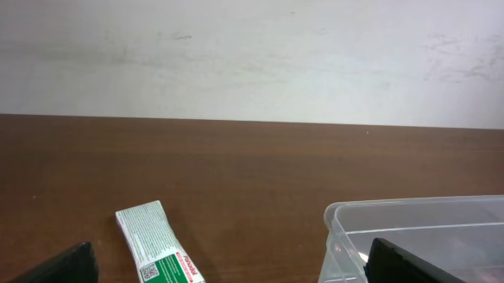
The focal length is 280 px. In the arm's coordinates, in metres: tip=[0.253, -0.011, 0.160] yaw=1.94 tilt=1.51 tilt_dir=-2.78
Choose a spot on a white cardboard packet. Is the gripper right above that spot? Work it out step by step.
White cardboard packet: at (169, 275)
Where the gripper would land: below the picture
Error right in the picture ≈ -0.046 m
Error up in the picture ≈ 0.097 m
Picture right, in the arm's axes = (cos(yaw), sin(yaw)) = (cos(1.94), sin(1.94)) = (-0.361, 0.933)
Picture up, in the arm's axes = (-sin(yaw), cos(yaw)) = (-0.933, -0.361)
Move = error right · picture right + error up · picture up = -0.046 · (-0.361, 0.933) + 0.097 · (-0.933, -0.361) = (-0.074, -0.078) m
Goal = tip + move = (0.253, -0.011) + (-0.074, -0.078) = (0.179, -0.089) m
Distance to move = √((-0.074)² + (-0.078)²) = 0.108 m
Lined up (within 0.02 m)? 0.108 ≥ 0.02, so no
